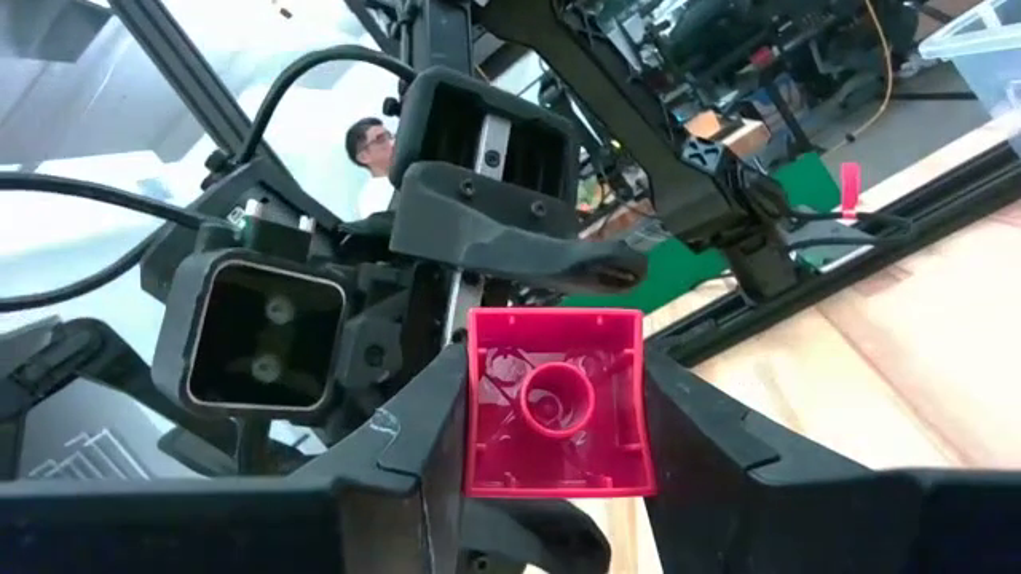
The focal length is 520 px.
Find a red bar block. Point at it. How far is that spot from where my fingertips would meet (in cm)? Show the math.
Where the fingertips would meet: pixel (558, 372), depth ≈ 10.9 cm
Red bar block: pixel (559, 436), depth ≈ 8.8 cm
Forward = object depth - fingertip depth = 8.8 - 10.9 = -2.1 cm
Right of the fingertips ≈ -0.2 cm
Down from the fingertips ≈ 0.7 cm
Straight-line distance = √(forward² + right² + down²) = √((-2.1)² + (-0.2)² + 0.7²) = 2.2 cm
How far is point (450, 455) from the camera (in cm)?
7.4
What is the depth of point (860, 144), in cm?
292.5
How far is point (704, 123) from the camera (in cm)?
160.6
